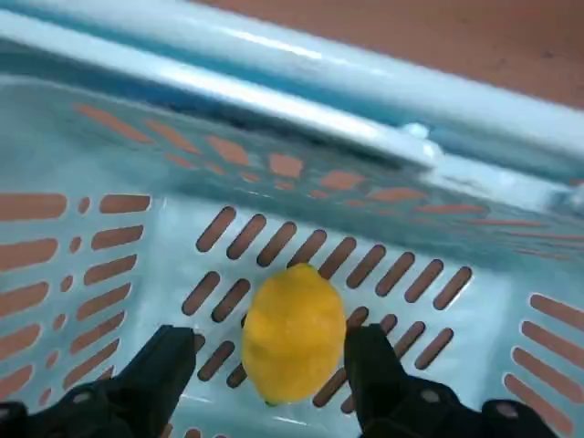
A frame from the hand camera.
Say the depth of the surface at 500,186. (Unit: centimeters) Round it.
8 centimeters
More than 32 centimeters between the camera and the surface at 351,224?
No
Need depth of the yellow fruit seen at 292,332 from the camera. (Unit: centimeters) Round it.
20 centimeters
Would the surface at 15,352 be more than 6 centimeters from the camera in this shot?
Yes
Which object, the surface at 64,391 or the surface at 192,70, has more distance to the camera?
The surface at 64,391
